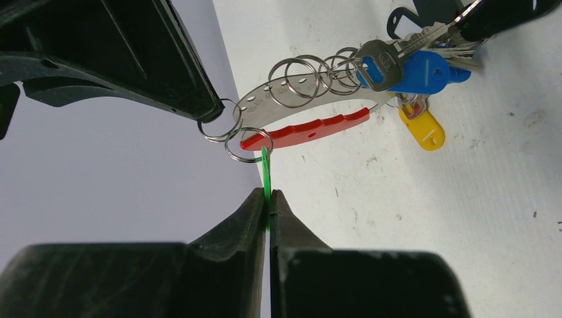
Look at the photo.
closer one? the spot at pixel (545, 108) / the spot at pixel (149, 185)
the spot at pixel (545, 108)
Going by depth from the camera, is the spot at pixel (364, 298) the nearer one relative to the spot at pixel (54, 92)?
yes
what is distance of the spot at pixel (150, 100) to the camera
139 mm
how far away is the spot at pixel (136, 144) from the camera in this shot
658 mm
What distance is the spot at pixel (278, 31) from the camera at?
416 mm
